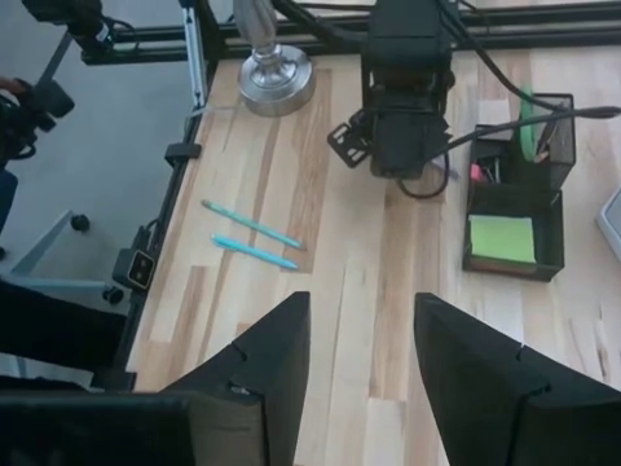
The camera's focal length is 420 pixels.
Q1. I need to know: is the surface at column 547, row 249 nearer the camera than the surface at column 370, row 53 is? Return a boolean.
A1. false

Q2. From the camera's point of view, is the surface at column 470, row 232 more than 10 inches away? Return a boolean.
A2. true

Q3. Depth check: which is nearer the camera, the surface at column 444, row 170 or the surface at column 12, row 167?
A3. the surface at column 444, row 170

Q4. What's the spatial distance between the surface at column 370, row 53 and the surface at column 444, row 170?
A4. 10.5 inches

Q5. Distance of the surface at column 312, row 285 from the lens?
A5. 22.0 inches

